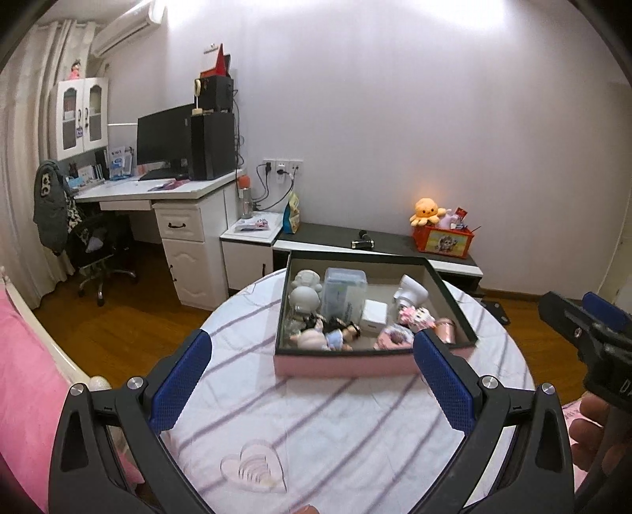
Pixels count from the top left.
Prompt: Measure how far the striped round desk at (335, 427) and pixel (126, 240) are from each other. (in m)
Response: 1.814 m

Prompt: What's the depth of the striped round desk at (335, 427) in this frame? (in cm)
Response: 22.5 cm

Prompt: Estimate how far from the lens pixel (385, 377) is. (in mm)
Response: 287 mm

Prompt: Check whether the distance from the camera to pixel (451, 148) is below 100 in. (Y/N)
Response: Y

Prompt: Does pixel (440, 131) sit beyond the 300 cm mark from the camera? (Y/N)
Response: N

